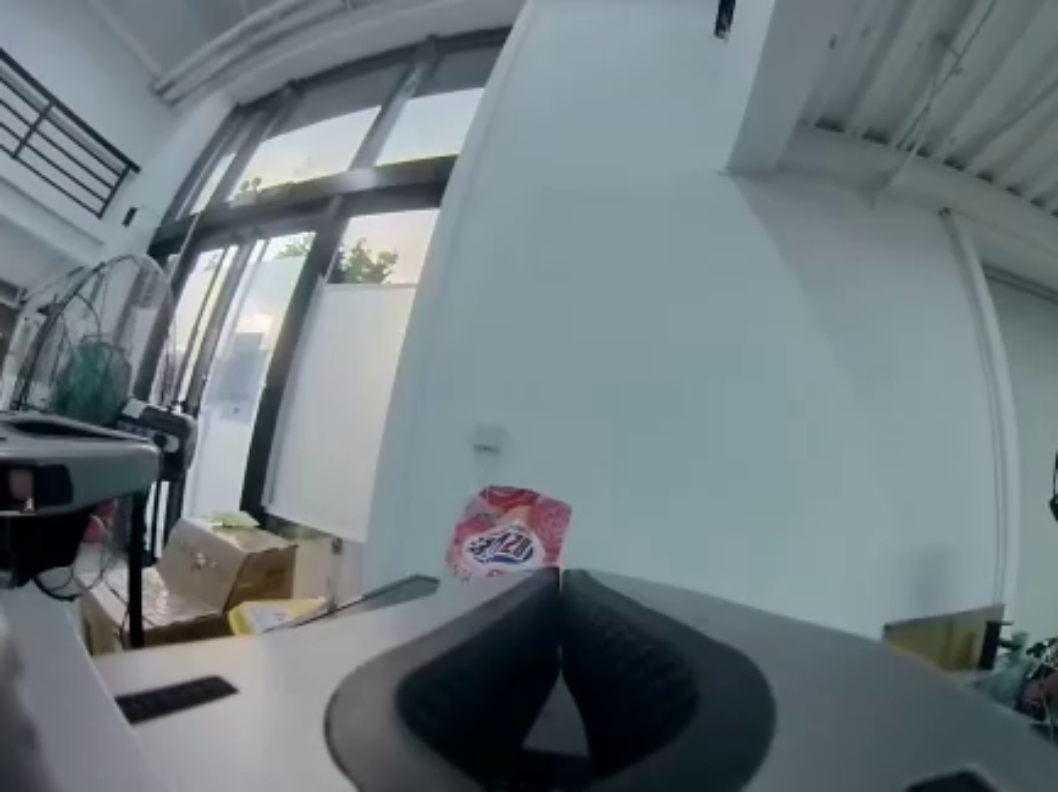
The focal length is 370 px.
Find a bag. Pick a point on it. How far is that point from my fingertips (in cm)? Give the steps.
Where the fingertips would meet: at (536, 563), depth: about 10.7 cm
Bag: at (504, 534), depth: about 66.2 cm
Ahead = object depth - fingertip depth = 66.2 - 10.7 = 55.5 cm
Right of the fingertips: about -9.6 cm
Down from the fingertips: about 21.8 cm
Total distance = sqrt(ahead^2 + right^2 + down^2) = sqrt(55.5^2 + (-9.6)^2 + 21.8^2) = 60.4 cm
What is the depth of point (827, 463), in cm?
104.9
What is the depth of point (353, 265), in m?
1.940
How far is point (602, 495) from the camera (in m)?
1.110
